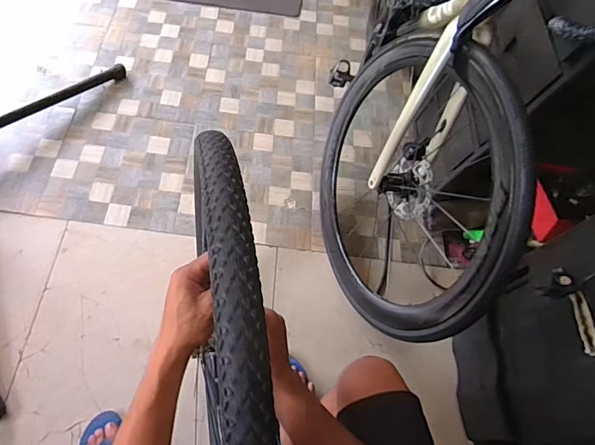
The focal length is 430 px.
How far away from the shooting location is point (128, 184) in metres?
1.206

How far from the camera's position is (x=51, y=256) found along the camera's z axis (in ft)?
3.580

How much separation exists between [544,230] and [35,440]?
1203 millimetres

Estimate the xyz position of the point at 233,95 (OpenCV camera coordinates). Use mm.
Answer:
(-219, -428, 1386)

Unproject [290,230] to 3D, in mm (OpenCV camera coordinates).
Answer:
(-27, 17, 1230)

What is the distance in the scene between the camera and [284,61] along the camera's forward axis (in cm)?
150.7

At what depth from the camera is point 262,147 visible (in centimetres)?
132.4

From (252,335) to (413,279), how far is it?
89.8 centimetres

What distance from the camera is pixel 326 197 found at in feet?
4.051

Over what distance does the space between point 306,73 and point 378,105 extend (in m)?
0.273

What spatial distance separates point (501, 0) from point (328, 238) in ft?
2.478

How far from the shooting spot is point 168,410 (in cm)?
45.5

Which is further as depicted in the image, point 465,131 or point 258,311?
point 465,131

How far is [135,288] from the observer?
110.5 cm

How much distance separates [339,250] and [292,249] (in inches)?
4.97

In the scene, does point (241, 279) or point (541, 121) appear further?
point (541, 121)

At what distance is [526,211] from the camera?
711mm

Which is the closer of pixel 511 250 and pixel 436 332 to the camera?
pixel 511 250

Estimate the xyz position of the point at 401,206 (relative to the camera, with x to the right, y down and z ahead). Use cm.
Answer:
(22.5, -4.2, 100.7)

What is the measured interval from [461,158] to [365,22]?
769 millimetres

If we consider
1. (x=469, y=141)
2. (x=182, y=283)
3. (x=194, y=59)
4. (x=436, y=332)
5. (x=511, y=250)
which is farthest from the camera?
(x=194, y=59)

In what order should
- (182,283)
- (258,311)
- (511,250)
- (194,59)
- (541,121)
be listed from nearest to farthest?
1. (258,311)
2. (182,283)
3. (511,250)
4. (541,121)
5. (194,59)

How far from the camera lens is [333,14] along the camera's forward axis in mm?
1624
